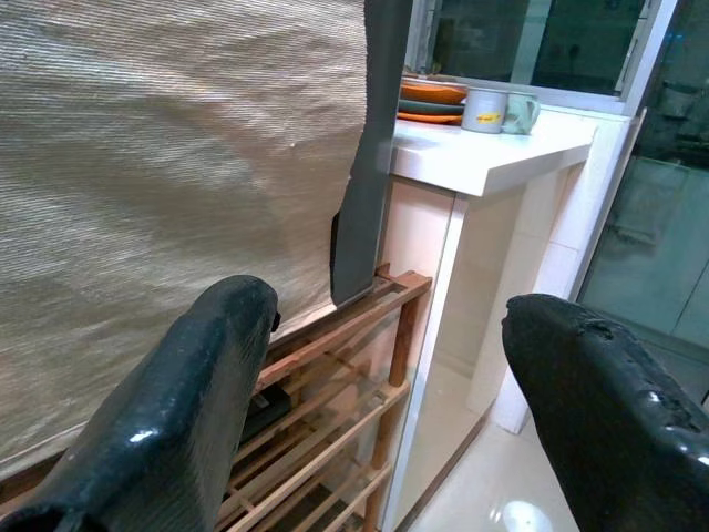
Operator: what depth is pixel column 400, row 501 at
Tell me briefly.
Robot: 80.9 cm or so.
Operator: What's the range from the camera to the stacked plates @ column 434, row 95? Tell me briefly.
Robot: About 88.7 cm.
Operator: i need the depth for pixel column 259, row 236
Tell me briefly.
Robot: That's 34.3 cm.
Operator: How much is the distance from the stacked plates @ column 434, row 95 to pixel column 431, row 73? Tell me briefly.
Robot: ~24.7 cm
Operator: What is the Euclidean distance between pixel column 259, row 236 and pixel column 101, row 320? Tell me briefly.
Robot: My estimate is 12.3 cm.
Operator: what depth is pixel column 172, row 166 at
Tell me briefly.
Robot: The camera is 26.2 cm from pixel column 172, row 166.
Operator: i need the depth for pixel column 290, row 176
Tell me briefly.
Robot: Maybe 33.8 cm.
